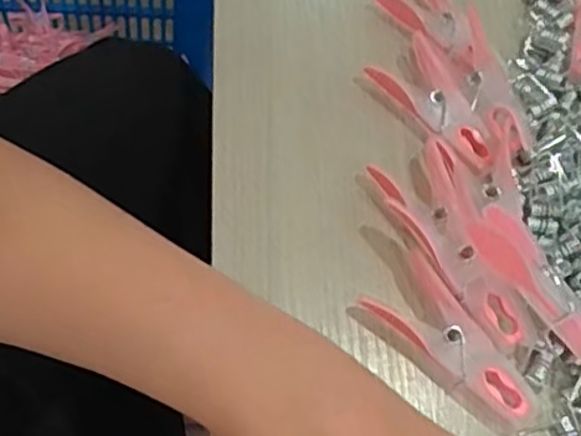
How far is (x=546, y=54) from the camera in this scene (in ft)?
1.316

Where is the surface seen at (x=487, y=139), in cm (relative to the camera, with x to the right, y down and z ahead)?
(9.5, -3.8, 35.8)

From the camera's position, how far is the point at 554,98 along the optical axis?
1.254ft

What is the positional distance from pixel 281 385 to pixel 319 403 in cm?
1.3

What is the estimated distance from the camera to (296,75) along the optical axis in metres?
0.385

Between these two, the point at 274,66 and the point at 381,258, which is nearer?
the point at 381,258

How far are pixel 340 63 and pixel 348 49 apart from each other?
0.011m

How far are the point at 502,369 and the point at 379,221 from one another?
0.277 feet

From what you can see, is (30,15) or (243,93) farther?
(30,15)

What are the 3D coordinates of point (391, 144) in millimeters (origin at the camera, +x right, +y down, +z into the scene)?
(50, -36, 359)

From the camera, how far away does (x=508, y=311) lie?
0.300m

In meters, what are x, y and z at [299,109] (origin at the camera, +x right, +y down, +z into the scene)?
(0.004, -0.056, 0.371)

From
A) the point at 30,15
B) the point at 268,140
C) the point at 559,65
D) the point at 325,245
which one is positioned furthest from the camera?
the point at 30,15

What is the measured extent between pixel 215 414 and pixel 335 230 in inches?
4.99

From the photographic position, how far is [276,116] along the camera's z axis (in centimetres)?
36.9

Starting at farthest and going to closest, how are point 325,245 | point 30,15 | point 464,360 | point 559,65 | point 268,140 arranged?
point 30,15 > point 559,65 > point 268,140 > point 325,245 > point 464,360

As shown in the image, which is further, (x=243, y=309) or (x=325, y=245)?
(x=325, y=245)

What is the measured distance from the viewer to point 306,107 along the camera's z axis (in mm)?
371

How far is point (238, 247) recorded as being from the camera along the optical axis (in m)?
0.323

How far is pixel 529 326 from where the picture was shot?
0.299 meters

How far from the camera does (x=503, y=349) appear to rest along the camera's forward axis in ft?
0.974

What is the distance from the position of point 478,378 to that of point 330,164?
0.123 m

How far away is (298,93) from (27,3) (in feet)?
2.443
